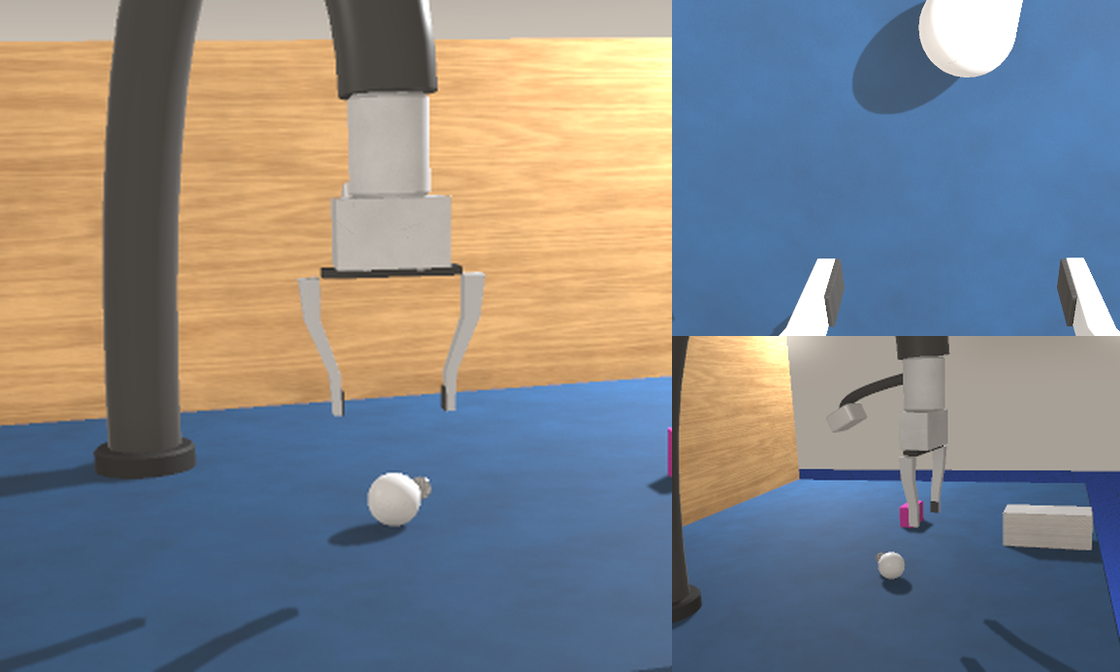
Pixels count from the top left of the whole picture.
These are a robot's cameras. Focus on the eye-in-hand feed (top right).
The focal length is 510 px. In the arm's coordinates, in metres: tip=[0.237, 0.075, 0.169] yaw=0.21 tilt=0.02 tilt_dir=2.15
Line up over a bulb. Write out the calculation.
Bulb: pixel (979, 13)
Going straight down, the gripper lands at: (952, 139)
Error right in the picture ≈ 0.010 m
Error up in the picture ≈ 0.066 m
Picture right, in the arm's axes = (cos(yaw), sin(yaw)) = (cos(0.21), sin(0.21)) = (0.978, 0.208)
Picture up, in the arm's axes = (-sin(yaw), cos(yaw)) = (-0.208, 0.978)
Move = error right · picture right + error up · picture up = 0.010 · (0.978, 0.208) + 0.066 · (-0.208, 0.978) = (-0.004, 0.067) m
Target = tip + move = (0.237, 0.075) + (-0.004, 0.067) = (0.233, 0.142) m
Length of the move = √((-0.004)² + 0.067²) = 0.067 m
Lined up before the move (within 0.02 m)? 0.067 ≥ 0.02, so no
